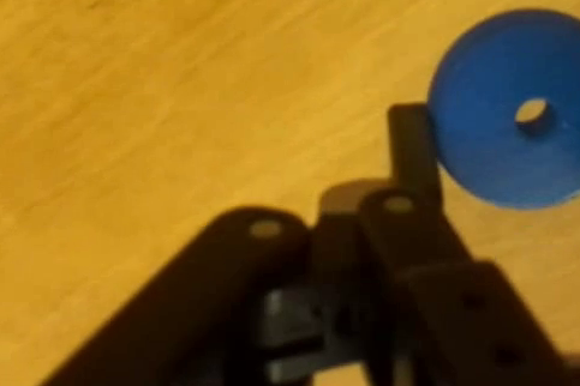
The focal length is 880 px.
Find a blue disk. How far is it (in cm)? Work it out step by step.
Position in the image: (531, 54)
Opposite edges: (510, 11), (554, 204)
Size in the image = √((554 - 510)² + (204 - 11)²) = 198 px
Actual size ≈ 3.7 cm
Depth = focal length · actual size / size in the image = 880 · 3.7 / 198 = 16.4 cm
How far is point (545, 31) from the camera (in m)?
0.161
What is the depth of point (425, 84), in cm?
24.2
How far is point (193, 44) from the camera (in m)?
0.241
